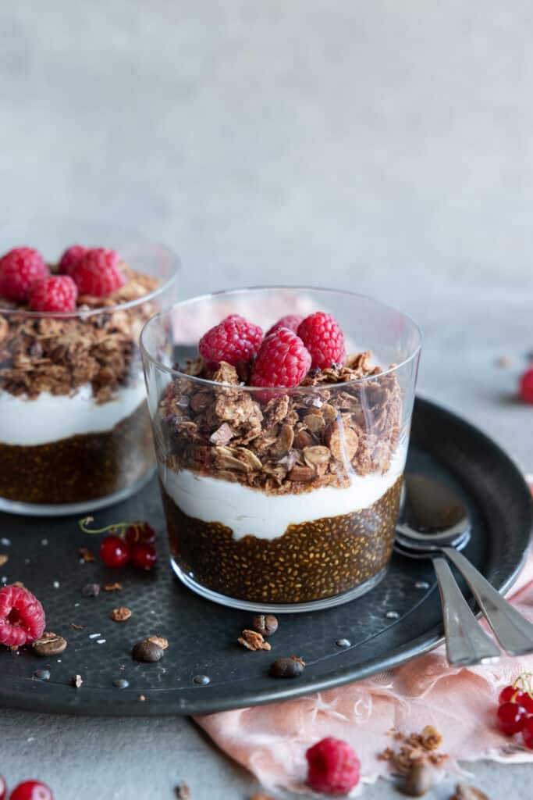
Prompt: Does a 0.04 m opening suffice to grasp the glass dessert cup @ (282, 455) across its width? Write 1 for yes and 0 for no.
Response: 0

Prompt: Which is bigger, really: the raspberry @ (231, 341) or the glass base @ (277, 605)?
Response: the glass base

